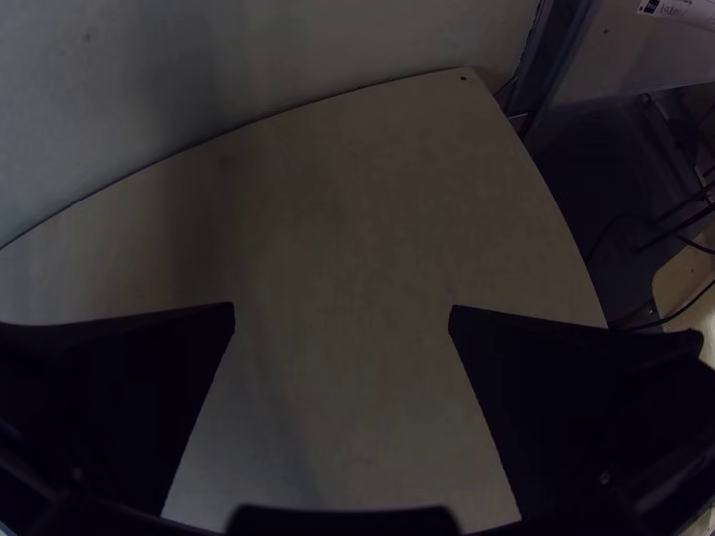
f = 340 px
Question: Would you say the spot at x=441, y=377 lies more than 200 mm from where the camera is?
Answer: Yes

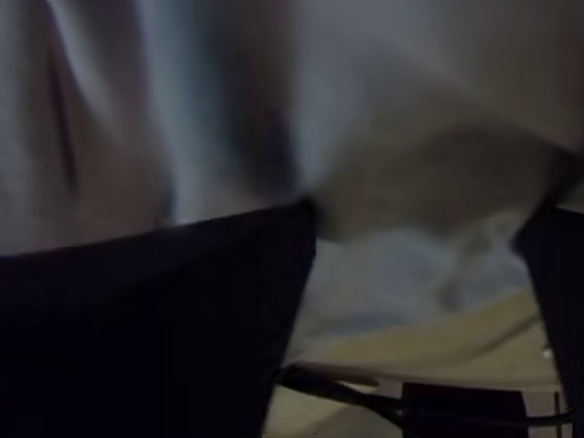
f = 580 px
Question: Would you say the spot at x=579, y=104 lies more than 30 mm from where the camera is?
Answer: Yes

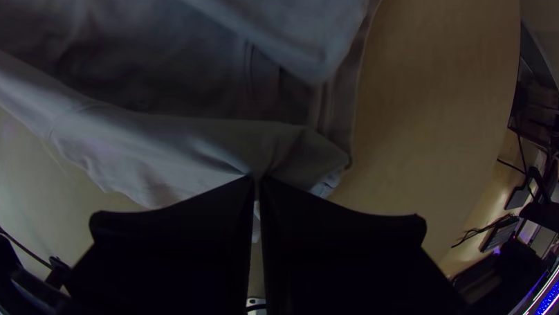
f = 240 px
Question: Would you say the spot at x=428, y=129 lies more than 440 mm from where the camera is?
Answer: No

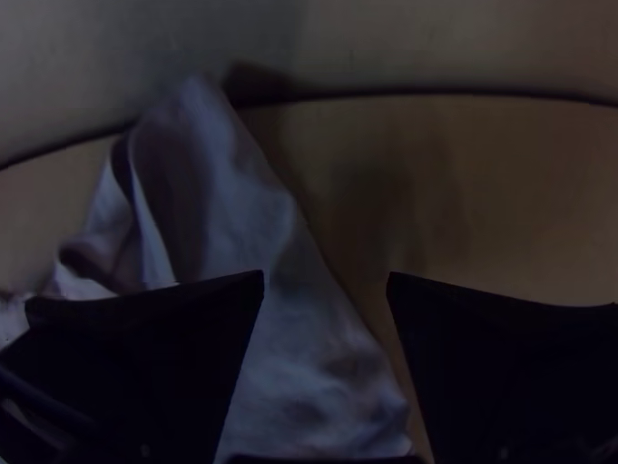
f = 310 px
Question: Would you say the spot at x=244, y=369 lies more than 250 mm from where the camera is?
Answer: No

